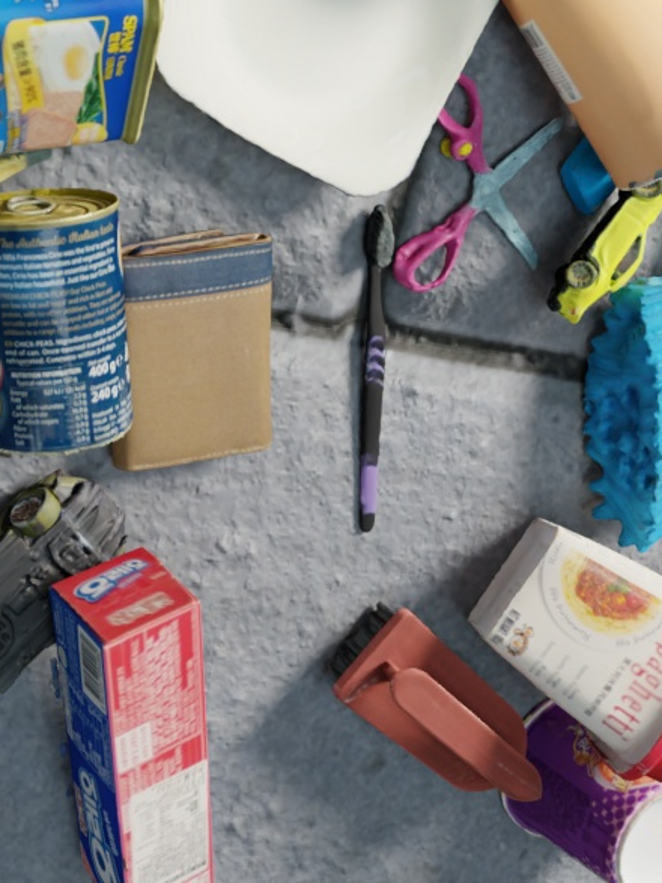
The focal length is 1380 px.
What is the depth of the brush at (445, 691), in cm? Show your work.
Edges: (350, 627), (537, 800)
Physical span across the line of sight ≈ 14.7 cm
Apparent span = √((537 - 350)² + (800 - 627)²) = 255 px
Depth = focal length · physical span / apparent span = 1380 · 14.7 / 255 = 79.6 cm
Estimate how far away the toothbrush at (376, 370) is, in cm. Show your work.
Edges: (380, 204), (368, 532)
Physical span across the line of sight ≈ 17.8 cm
Apparent span = √((380 - 368)² + (532 - 204)²) = 328 px
Depth = focal length · physical span / apparent span = 1380 · 17.8 / 328 = 74.9 cm
